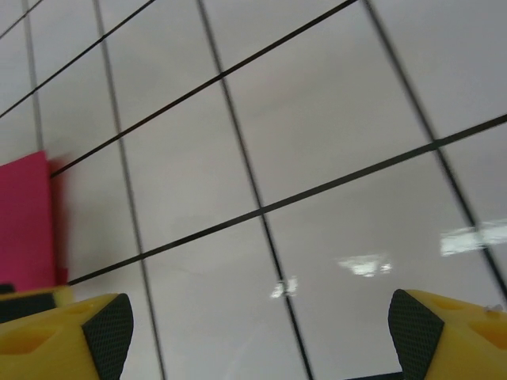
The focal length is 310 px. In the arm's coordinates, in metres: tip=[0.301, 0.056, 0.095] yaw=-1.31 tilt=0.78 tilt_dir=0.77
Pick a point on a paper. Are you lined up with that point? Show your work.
Paper: pixel (24, 222)
Spot straight below the gripper: (328, 283)
Gap right in the image ≈ -0.271 m
Gap up in the image ≈ 0.048 m
Image right, in the arm's axes = (cos(yaw), sin(yaw)) = (cos(-1.31), sin(-1.31)) = (0.258, -0.966)
Image up, in the arm's axes = (-sin(yaw), cos(yaw)) = (0.966, 0.258)
Move = gap right × image right + gap up × image up = -0.271 × (0.258, -0.966) + 0.048 × (0.966, 0.258) = (-0.024, 0.274) m
Target = tip + move = (0.301, 0.056) + (-0.024, 0.274) = (0.277, 0.330) m
Length of the move = √((-0.024)² + 0.274²) = 0.275 m
Lined up (within 0.02 m)? 0.275 ≥ 0.02, so no
